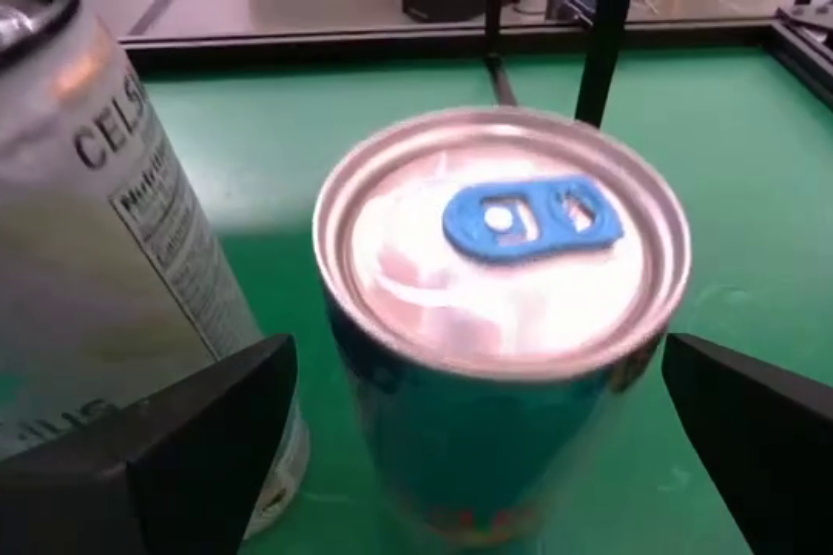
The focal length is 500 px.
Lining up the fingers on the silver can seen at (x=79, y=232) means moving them 7cm left and 4cm up.
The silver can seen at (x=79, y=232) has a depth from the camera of 8cm.
